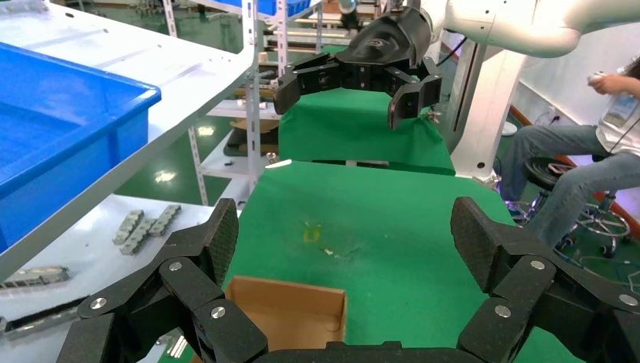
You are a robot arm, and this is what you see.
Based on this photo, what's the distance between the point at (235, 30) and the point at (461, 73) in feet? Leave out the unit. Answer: 13.4
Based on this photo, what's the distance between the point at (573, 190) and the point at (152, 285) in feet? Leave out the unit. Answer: 6.0
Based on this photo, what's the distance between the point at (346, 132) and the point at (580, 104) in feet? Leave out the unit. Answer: 7.0
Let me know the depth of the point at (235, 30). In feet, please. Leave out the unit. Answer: 16.2
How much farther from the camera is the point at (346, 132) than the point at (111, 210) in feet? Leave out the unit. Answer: 1.5
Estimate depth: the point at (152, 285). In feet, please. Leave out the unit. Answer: 0.3
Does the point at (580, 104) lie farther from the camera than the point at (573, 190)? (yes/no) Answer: yes
